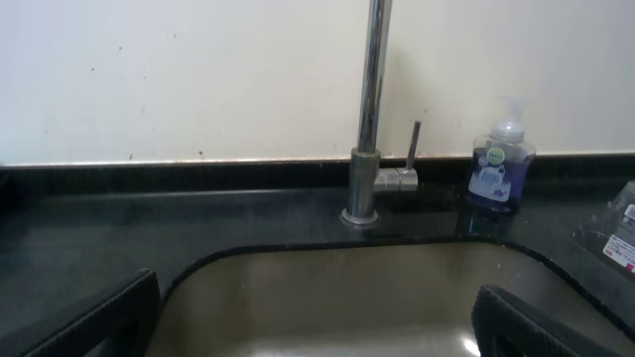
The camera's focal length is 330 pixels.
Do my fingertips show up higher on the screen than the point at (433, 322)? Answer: yes
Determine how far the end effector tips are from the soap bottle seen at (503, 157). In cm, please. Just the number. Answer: 44.3
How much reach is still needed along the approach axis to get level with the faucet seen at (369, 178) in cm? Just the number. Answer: 28.9
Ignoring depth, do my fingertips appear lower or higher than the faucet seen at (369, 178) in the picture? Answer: lower
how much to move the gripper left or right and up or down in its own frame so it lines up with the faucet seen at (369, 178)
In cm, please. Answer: right 6.1 / down 11.7
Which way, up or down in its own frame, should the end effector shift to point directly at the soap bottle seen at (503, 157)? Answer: down
